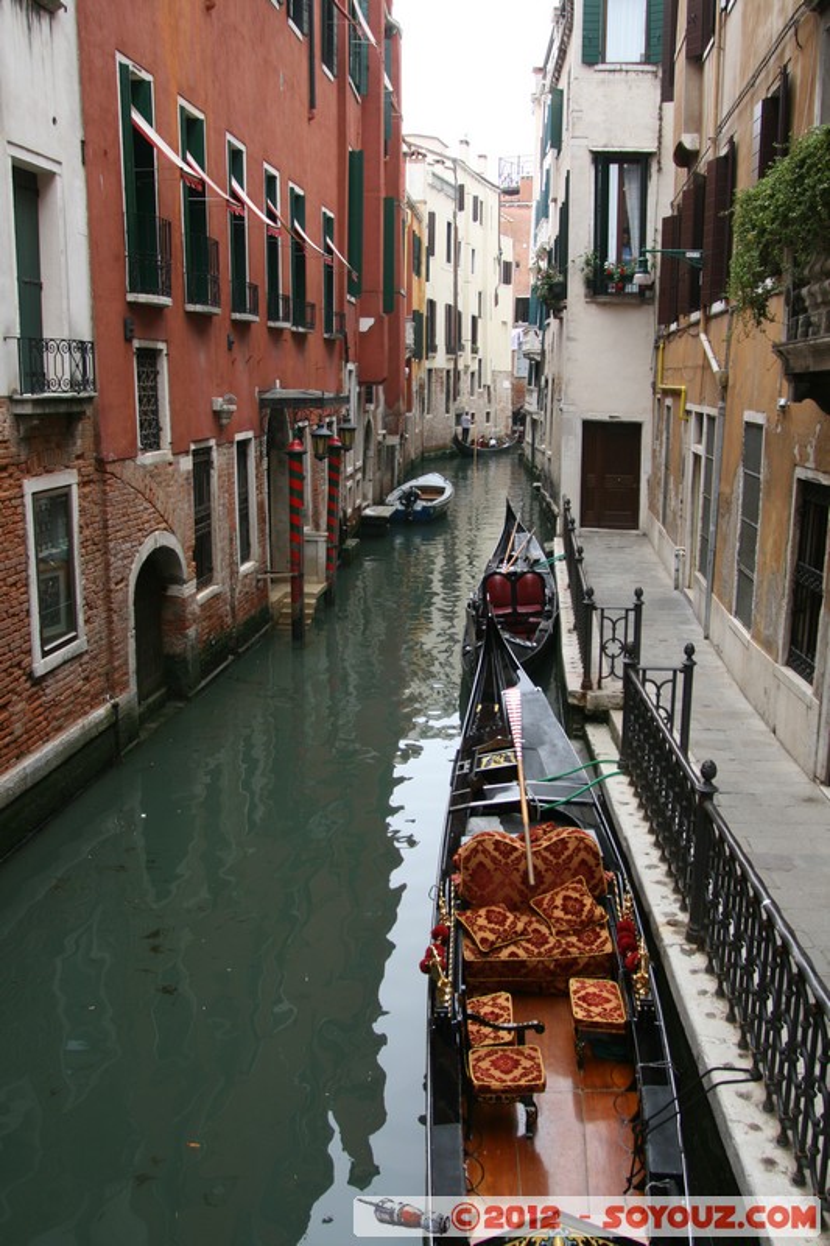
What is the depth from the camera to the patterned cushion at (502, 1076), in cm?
396.1
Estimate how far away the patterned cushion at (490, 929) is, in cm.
489.1
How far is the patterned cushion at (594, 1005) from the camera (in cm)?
434.8
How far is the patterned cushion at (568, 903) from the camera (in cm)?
497.3
